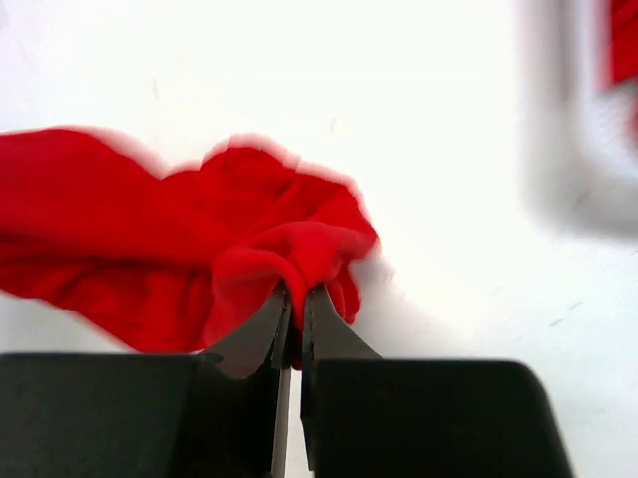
Of the spot at pixel (161, 207) and the spot at pixel (162, 31), nearest the camera position is the spot at pixel (161, 207).
The distance from the camera to the spot at pixel (561, 377) is 0.315 m.
Looking through the camera, the spot at pixel (555, 96) is about 0.349 m away.
